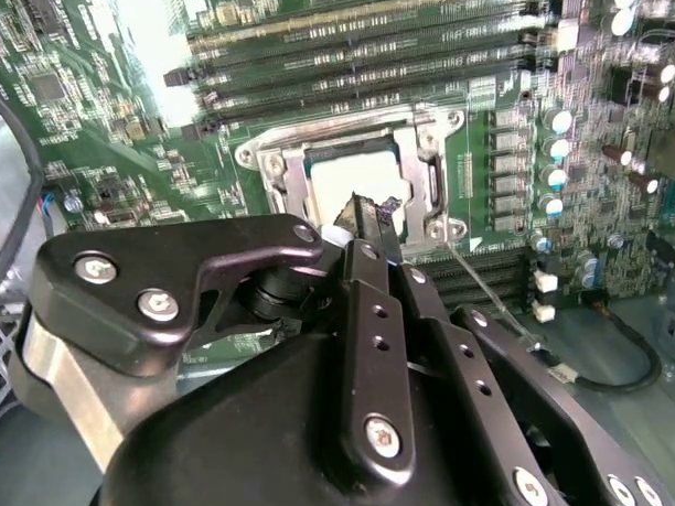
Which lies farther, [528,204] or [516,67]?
[528,204]

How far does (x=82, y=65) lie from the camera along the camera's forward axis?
176mm

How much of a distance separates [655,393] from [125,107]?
0.266 metres

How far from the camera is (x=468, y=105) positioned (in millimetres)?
190

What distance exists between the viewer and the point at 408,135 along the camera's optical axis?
189 millimetres

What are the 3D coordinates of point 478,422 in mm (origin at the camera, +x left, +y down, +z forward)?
(-24, 29, 74)

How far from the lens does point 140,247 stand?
8.0 cm

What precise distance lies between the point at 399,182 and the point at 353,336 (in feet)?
0.426

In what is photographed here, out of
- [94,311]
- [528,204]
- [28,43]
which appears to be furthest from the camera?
[528,204]

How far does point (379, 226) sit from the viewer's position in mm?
145

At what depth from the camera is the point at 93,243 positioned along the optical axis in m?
0.075

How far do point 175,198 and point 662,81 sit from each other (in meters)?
0.215

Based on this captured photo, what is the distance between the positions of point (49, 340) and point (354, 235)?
3.57 inches

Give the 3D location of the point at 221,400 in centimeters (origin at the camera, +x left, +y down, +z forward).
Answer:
(1.7, 2.2, 6.5)

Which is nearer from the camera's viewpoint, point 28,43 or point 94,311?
point 94,311

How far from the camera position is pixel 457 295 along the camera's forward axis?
0.789ft

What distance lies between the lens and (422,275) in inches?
5.09
